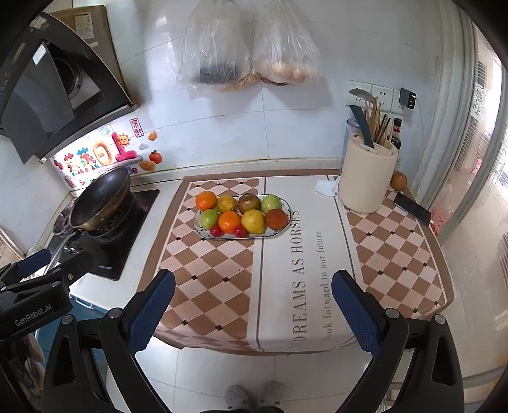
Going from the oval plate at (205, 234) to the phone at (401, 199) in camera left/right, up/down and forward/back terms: 25 inches to the right, 4 inches up and 0 inches forward.
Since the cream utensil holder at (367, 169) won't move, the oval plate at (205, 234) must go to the right in the image to meet it.
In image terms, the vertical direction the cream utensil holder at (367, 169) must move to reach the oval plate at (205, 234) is down.
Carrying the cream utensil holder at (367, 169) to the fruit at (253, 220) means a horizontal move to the left in the frame.
